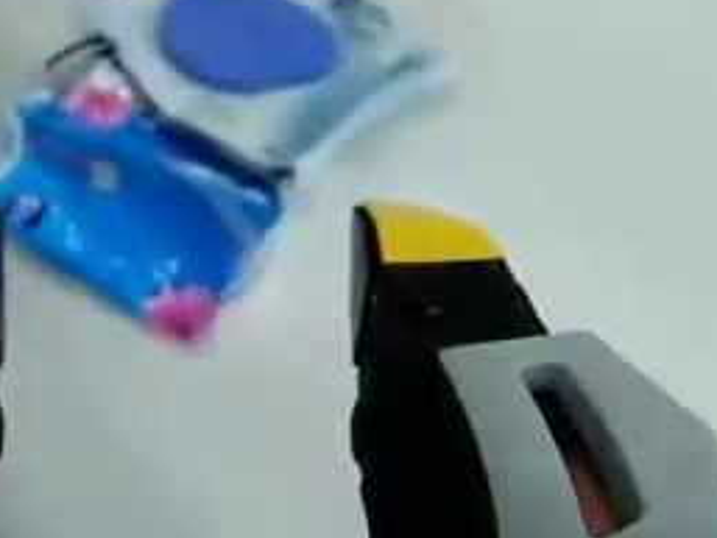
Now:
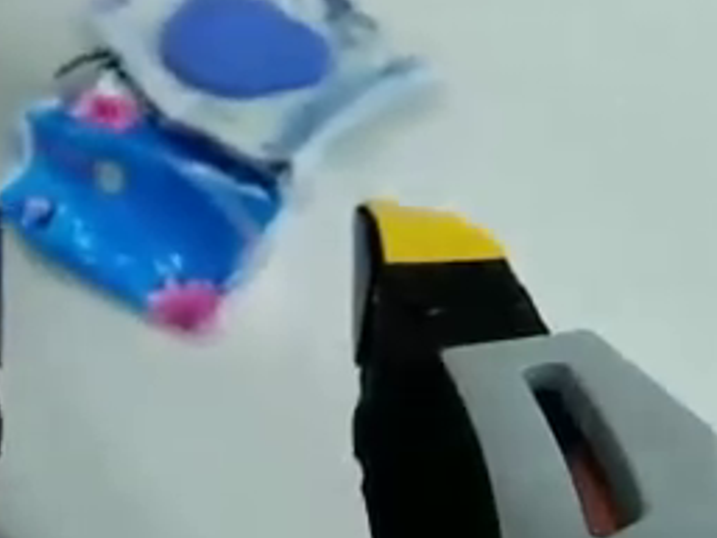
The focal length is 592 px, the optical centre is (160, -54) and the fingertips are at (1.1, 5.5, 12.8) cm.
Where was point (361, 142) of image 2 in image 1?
[370, 142]
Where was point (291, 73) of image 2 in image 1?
[295, 66]
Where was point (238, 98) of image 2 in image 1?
[239, 94]
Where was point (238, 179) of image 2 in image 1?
[237, 182]
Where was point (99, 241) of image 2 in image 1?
[91, 242]
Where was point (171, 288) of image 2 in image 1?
[167, 294]
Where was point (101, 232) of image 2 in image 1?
[95, 234]
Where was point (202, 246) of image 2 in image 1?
[199, 251]
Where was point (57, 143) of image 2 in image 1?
[48, 139]
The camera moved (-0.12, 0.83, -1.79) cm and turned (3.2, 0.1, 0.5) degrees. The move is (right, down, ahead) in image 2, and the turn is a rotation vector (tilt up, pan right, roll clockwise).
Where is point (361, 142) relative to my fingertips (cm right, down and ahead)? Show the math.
Match in image 1: (370, 142)
Lens distortion: noticeable, but triangulation still works here
Corrected for the turn = (370, 142) rotated by (-3.2, -0.1, -0.5) degrees = (375, 177)
Disparity in y = 177 - 142 = 35 px
Pixels from centre = 177 - (-54) = 231 px
Depth = (focal length * move down - pixels from centre * move ahead) / disparity = (592 * 0.83 - 231 * (-1.79)) / 35 = (491.36 - (-413.49)) / 35 = 904.85 / 35 = 25.9 cm
Right of the camera: about 9.5 cm
Down from the camera: about 9.3 cm
From the fingertips = (right, down, depth) - fingertips = (9.5, 9.3, 25.9) - (1.1, 5.5, 12.8) = (8.4, 3.8, 13.1) cm
Is that point where the fingertips would close? no
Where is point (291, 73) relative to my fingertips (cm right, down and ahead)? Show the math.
Match in image 1: (295, 66)
Lens distortion: small
Corrected for the turn = (295, 66) rotated by (-3.2, -0.1, -0.5) degrees = (297, 100)
Disparity in y = 100 - 73 = 27 px
Pixels from centre = 100 - (-54) = 154 px
Depth = (focal length * move down - pixels from centre * move ahead) / disparity = (592 * 0.83 - 154 * (-1.79)) / 27 = (491.36 - (-275.66)) / 27 = 767.02 / 27 = 28.4 cm
Right of the camera: about 6.5 cm
Down from the camera: about 6.3 cm
From the fingertips = (right, down, depth) - fingertips = (6.5, 6.3, 28.4) - (1.1, 5.5, 12.8) = (5.4, 0.8, 15.6) cm
Is that point where the fingertips would close? no
